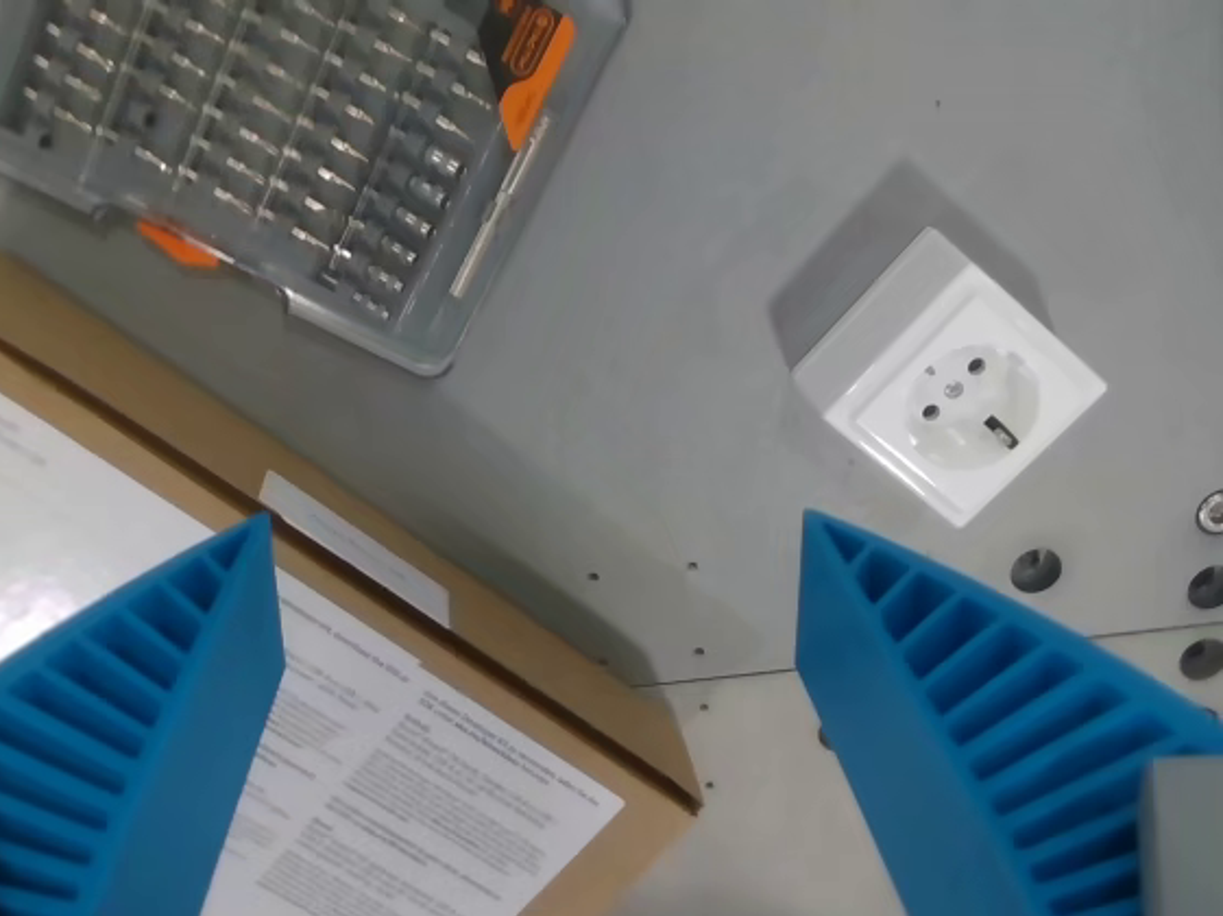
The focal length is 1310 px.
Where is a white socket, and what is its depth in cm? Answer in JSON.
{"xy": [940, 376], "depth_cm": 40.6}
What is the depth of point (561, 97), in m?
0.393
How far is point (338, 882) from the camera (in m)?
0.461
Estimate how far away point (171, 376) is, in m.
0.436
